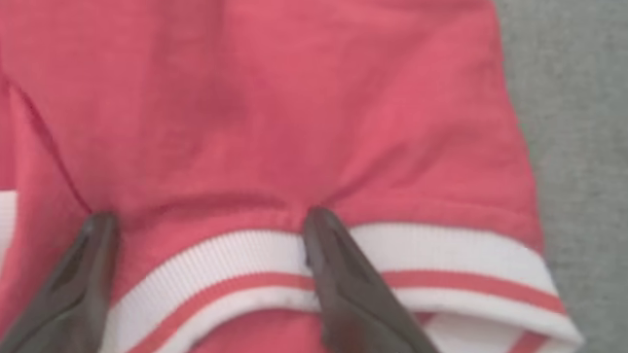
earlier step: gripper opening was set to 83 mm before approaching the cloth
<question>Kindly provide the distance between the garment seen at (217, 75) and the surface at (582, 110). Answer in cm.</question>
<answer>9 centimetres</answer>
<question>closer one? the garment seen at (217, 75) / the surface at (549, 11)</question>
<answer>the garment seen at (217, 75)</answer>
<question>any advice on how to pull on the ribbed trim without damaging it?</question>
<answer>pinch gently, don't overstretch it</answer>
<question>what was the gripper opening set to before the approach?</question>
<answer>83 mm</answer>
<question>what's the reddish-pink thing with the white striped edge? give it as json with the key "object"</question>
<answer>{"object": "garment"}</answer>
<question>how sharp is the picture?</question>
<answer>a bit soft and blurry</answer>
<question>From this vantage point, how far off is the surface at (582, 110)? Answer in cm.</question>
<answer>13 centimetres</answer>
